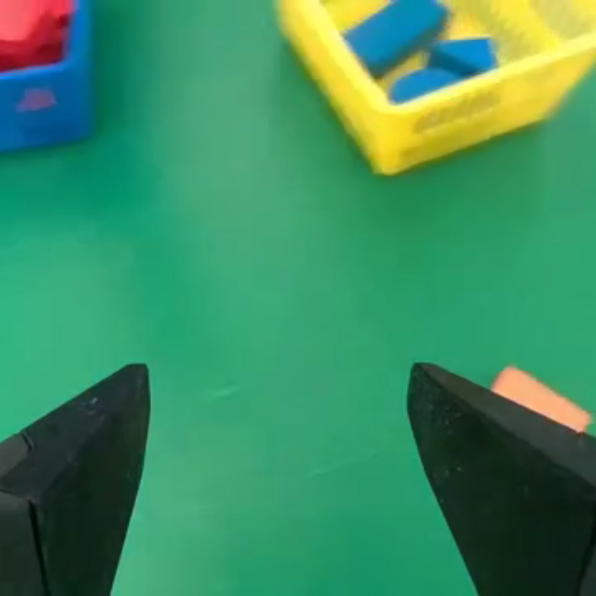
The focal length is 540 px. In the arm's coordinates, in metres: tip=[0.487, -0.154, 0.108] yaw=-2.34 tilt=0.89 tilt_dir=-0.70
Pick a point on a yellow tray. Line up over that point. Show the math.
Yellow tray: at (469, 108)
Spot straight below the gripper: (281, 498)
Gap right in the picture ≈ 0.089 m
Gap up in the picture ≈ 0.153 m
Picture right, in the arm's axes = (cos(yaw), sin(yaw)) = (cos(-2.34), sin(-2.34)) = (-0.696, -0.718)
Picture up, in the arm's axes = (-sin(yaw), cos(yaw)) = (0.718, -0.696)
Move = gap right × picture right + gap up × picture up = 0.089 × (-0.696, -0.718) + 0.153 × (0.718, -0.696) = (0.048, -0.170) m
New position = tip + move = (0.487, -0.154) + (0.048, -0.170) = (0.535, -0.324) m
Length of the move = √(0.048² + (-0.170)²) = 0.177 m
Already lined up (within 0.02 m)? 0.177 ≥ 0.02, so no
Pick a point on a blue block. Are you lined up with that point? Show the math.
Blue block: at (466, 57)
Spot straight below the gripper: (281, 498)
Gap right in the picture ≈ 0.102 m
Gap up in the picture ≈ 0.203 m
Picture right, in the arm's axes = (cos(yaw), sin(yaw)) = (cos(-2.34), sin(-2.34)) = (-0.696, -0.718)
Picture up, in the arm's axes = (-sin(yaw), cos(yaw)) = (0.718, -0.696)
Move = gap right × picture right + gap up × picture up = 0.102 × (-0.696, -0.718) + 0.203 × (0.718, -0.696) = (0.075, -0.215) m
New position = tip + move = (0.487, -0.154) + (0.075, -0.215) = (0.562, -0.369) m
Length of the move = √(0.075² + (-0.215)²) = 0.228 m
Lined up (within 0.02 m)? 0.228 ≥ 0.02, so no
